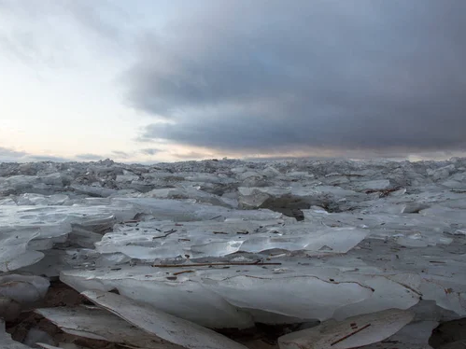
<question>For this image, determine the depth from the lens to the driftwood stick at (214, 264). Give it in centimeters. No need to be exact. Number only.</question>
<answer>137</answer>
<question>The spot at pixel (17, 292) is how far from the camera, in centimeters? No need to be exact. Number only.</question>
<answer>132</answer>
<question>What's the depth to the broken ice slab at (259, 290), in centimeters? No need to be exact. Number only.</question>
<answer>105</answer>
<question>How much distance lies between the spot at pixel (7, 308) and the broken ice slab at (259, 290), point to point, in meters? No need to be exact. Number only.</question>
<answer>0.75</answer>
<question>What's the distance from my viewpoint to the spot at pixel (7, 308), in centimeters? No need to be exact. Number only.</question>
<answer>125</answer>
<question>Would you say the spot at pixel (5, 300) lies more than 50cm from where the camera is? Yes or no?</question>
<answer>yes</answer>
